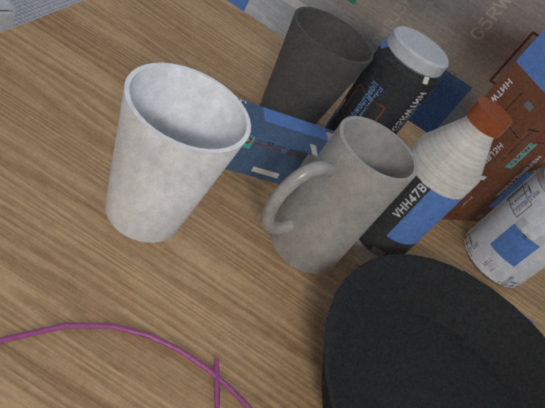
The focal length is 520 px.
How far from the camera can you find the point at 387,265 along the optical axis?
408mm

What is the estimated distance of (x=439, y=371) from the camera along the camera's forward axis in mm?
410

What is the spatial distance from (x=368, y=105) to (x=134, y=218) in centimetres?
27.1

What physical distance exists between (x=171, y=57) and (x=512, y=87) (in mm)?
336

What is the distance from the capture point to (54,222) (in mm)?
347

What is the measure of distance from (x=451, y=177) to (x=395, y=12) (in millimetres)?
472

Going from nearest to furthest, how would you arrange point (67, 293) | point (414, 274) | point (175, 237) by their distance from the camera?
1. point (67, 293)
2. point (175, 237)
3. point (414, 274)

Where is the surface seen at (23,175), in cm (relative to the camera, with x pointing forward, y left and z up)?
(36.1, 17.3, 2.0)

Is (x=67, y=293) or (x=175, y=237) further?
(x=175, y=237)

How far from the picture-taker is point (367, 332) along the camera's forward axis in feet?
1.320

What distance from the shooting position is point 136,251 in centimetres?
36.1

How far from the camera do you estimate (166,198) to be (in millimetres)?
330

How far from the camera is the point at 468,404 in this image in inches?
15.76

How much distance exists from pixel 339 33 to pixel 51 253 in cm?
35.4

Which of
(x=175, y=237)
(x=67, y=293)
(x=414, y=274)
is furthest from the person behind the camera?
(x=414, y=274)

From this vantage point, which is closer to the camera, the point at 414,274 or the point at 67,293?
the point at 67,293

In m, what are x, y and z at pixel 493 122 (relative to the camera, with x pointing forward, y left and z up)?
(0.368, -0.155, 0.057)

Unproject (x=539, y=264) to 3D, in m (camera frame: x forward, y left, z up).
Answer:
(0.502, -0.256, -0.058)

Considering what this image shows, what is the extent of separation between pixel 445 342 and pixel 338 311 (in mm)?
127

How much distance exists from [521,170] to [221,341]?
36.5cm

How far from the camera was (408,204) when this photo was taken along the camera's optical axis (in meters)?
0.414

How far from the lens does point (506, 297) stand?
0.523 metres
